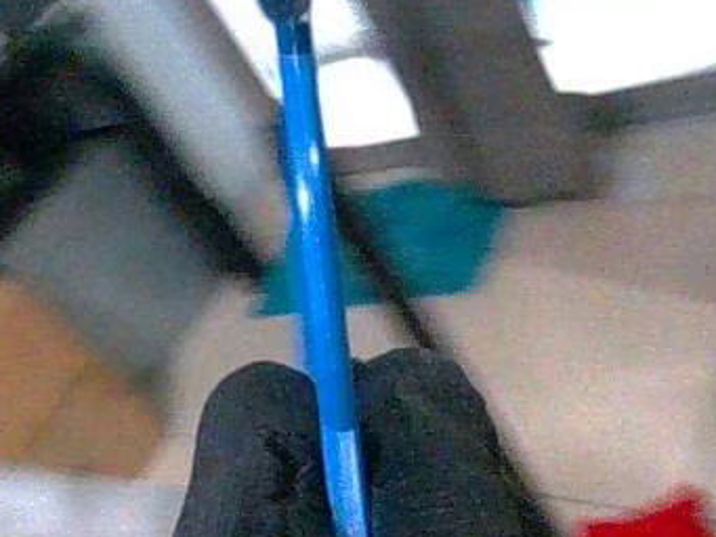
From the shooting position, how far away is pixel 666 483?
0.964 metres

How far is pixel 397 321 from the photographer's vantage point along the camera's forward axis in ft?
1.615

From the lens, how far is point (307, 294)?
80 mm

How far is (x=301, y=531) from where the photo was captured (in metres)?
0.065

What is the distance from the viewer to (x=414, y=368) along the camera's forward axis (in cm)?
8.9

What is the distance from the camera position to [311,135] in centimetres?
8.4

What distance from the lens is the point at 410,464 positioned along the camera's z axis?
0.236 ft

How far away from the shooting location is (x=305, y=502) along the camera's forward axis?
0.224ft
